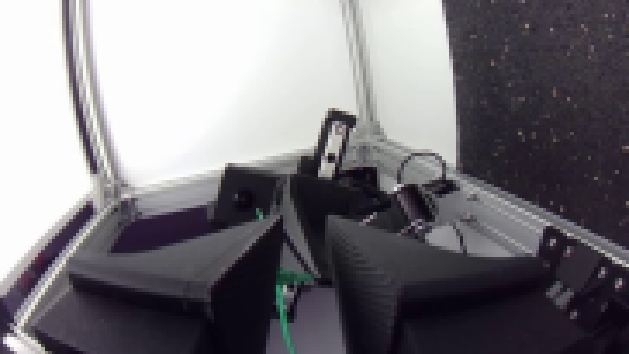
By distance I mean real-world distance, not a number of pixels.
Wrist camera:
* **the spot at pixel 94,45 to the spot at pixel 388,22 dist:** 76.5 cm.
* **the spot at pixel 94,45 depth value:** 55.8 cm.
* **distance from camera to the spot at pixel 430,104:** 54.4 cm.
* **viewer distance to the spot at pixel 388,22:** 58.6 cm.
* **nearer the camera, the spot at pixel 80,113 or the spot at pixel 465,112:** The spot at pixel 465,112.
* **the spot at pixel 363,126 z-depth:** 80.7 cm.
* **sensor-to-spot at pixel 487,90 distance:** 37.0 cm.
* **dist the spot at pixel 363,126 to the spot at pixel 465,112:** 39.2 cm.
